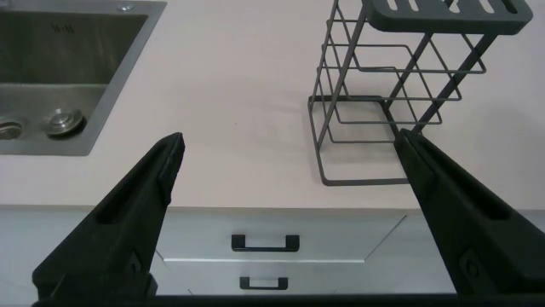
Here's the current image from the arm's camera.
[INFO] the spot at (209,73) depth (inches): 19
[INFO] the sink at (136,43) depth (inches): 22
[INFO] the spot at (53,235) depth (inches): 15
[INFO] the spot at (296,223) depth (inches): 16
[INFO] the spot at (191,181) depth (inches): 14
[INFO] the spot at (240,216) depth (inches): 15
[INFO] the spot at (346,118) distance to camera (inches): 17
